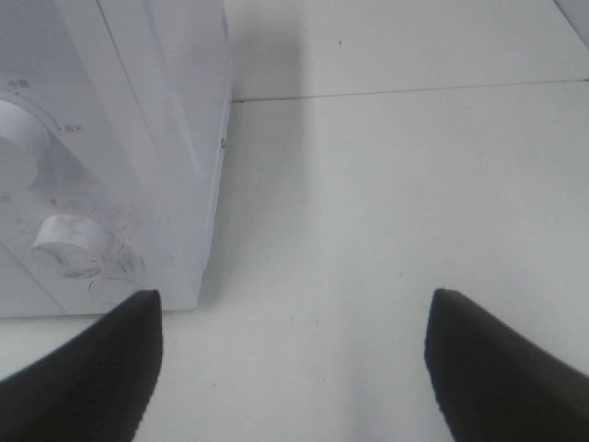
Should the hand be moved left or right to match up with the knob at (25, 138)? left
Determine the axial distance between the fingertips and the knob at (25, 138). 0.084 meters
